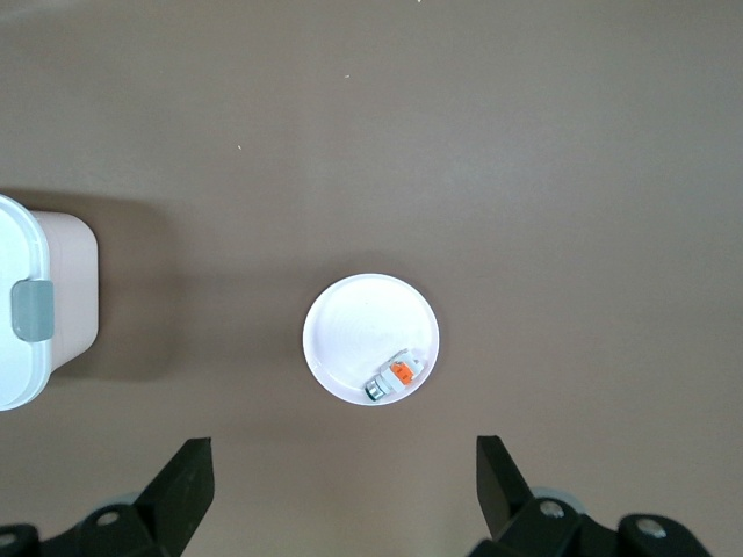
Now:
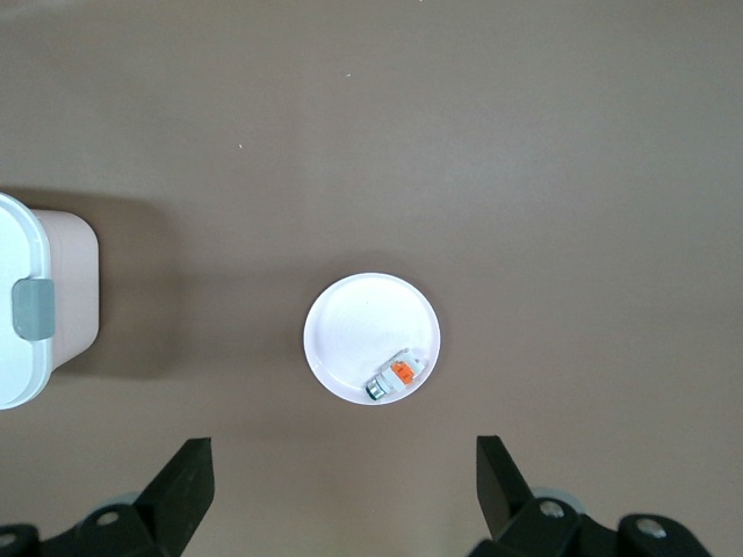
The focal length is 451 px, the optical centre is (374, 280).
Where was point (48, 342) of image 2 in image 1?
[47, 344]
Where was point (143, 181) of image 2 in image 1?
[142, 182]
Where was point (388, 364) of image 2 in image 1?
[387, 365]
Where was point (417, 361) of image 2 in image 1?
[416, 362]
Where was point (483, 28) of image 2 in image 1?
[481, 29]
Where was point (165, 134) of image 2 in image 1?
[164, 135]
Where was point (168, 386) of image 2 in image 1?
[168, 387]
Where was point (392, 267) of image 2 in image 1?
[392, 268]
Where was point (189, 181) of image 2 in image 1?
[188, 182]
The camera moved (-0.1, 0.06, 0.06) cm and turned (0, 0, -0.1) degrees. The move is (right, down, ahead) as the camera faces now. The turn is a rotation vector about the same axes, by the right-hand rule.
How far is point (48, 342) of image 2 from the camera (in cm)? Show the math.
Match in image 1: (47, 344)
Lens distortion: small
Corrected for the turn = (47, 344) rotated by (0, 0, 0.1) degrees = (47, 343)
Parallax in x = 47 - 48 = -1 px, too small to triangulate
Depth by eye ≈ 48.5 cm
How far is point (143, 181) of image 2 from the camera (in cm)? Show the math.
Match in image 1: (142, 182)
Lens distortion: small
Corrected for the turn = (142, 182) rotated by (0, 0, 0.1) degrees = (142, 182)
Parallax in x = 142 - 143 = -1 px, too small to triangulate
Depth by eye ≈ 60.0 cm
